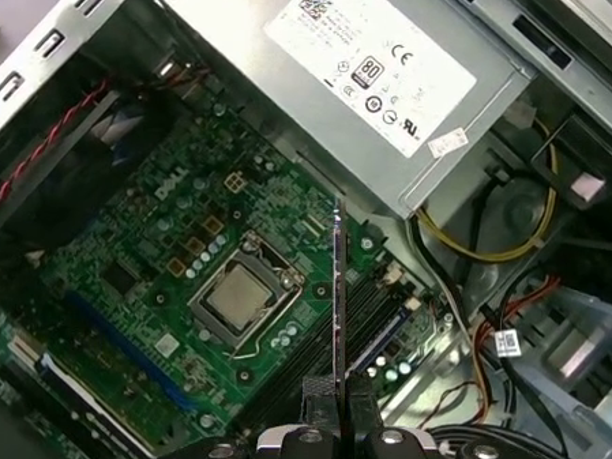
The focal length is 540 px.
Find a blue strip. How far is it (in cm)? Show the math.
Position in the image: (71, 297)
Opposite edges: (68, 291), (192, 409)
Size in the image = √((192 - 68)² + (409 - 291)²) = 171 px
Physical size ≈ 11.2 cm
Depth = focal length · physical size / size in the image = 540 · 11.2 / 171 = 35.4 cm
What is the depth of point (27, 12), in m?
0.367
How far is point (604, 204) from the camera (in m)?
0.296
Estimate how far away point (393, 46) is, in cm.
21.7
